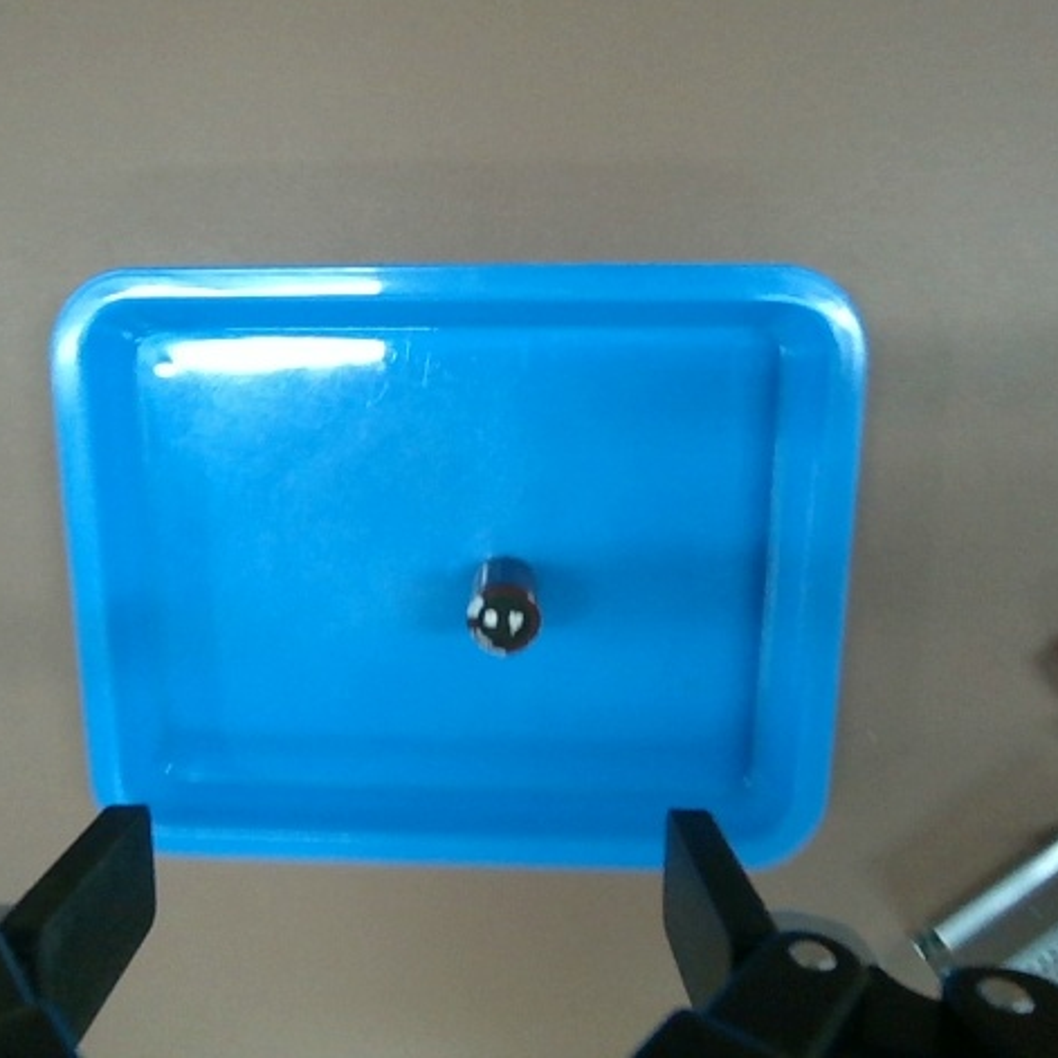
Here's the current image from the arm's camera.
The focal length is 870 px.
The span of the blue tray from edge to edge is 33.4 cm.
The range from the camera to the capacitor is 35.2 cm.
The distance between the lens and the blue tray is 37.8 cm.
